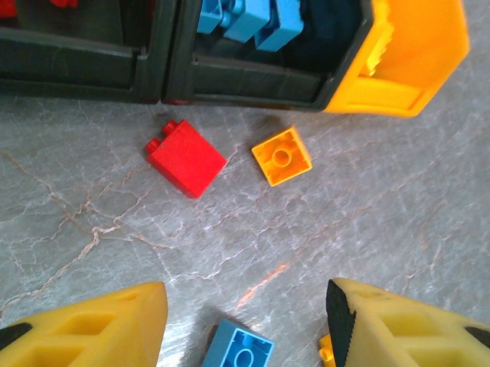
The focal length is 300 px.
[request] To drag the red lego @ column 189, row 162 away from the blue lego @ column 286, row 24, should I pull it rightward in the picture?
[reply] No
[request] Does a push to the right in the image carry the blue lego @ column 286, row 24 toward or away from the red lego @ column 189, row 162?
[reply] Away from
